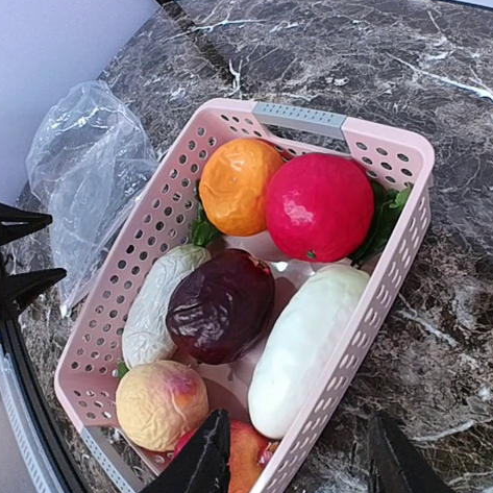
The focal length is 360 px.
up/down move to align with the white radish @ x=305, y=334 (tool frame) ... Down: 5 cm.
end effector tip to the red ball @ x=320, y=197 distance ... 15 cm.
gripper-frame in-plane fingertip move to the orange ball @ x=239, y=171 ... Left: 5 cm, up: 2 cm.
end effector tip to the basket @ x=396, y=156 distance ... 17 cm.
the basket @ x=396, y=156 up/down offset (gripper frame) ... Up: 5 cm.
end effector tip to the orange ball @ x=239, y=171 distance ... 21 cm.
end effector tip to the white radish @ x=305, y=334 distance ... 12 cm.
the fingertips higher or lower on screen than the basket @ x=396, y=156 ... Lower.
